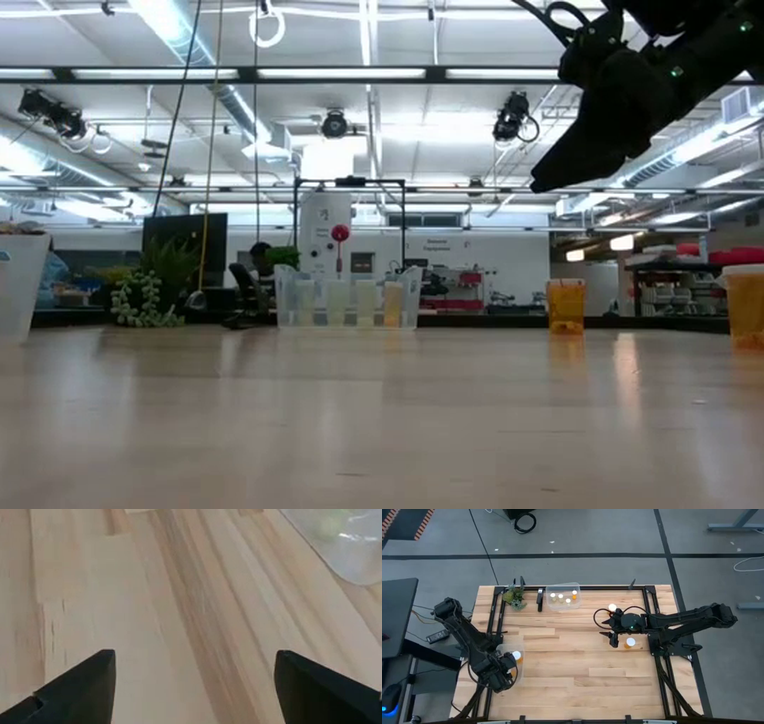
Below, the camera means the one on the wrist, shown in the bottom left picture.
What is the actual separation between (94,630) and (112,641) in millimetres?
18

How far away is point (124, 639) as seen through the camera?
27.7cm

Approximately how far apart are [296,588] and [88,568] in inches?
7.24

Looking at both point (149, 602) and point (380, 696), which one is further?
point (149, 602)

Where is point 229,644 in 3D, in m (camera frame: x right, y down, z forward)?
(0.029, 0.022, 0.283)

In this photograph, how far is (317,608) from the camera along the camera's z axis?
308mm

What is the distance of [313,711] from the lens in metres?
0.09

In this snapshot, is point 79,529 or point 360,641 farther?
point 79,529

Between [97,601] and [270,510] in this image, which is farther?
[270,510]

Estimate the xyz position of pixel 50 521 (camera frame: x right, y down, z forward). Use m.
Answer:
(-0.139, -0.093, 0.342)

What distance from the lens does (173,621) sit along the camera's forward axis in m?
0.29

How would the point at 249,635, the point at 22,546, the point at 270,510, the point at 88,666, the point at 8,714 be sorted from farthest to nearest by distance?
the point at 270,510, the point at 22,546, the point at 249,635, the point at 88,666, the point at 8,714

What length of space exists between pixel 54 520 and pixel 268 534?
211 millimetres

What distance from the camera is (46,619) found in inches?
11.06

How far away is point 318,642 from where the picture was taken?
28.9cm

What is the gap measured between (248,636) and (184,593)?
6.5 centimetres

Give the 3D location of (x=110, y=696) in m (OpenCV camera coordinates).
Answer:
(-0.022, 0.021, 0.096)

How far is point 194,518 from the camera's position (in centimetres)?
35.8

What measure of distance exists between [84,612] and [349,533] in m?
0.23

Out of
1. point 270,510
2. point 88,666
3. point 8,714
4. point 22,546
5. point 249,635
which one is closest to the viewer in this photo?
point 8,714

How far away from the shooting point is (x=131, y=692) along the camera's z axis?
0.835 ft

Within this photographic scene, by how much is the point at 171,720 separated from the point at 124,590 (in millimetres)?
118

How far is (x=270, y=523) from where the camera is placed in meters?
0.36
